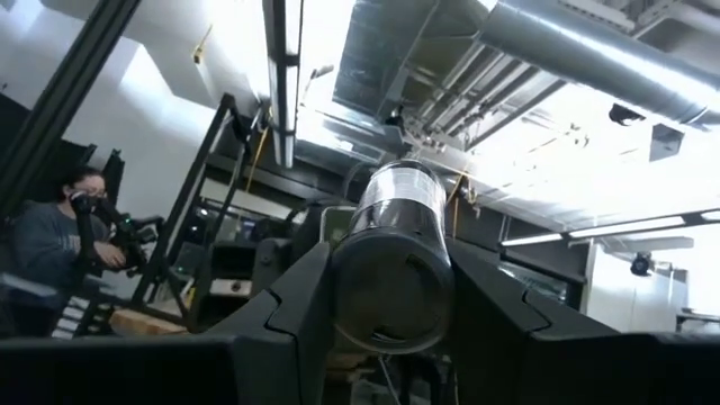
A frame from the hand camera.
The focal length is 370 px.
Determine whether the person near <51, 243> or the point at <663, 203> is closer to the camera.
the person near <51, 243>
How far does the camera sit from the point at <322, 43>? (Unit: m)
2.85 meters
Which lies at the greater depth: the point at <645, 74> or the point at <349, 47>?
the point at <349, 47>
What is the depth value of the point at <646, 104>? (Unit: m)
1.93 meters
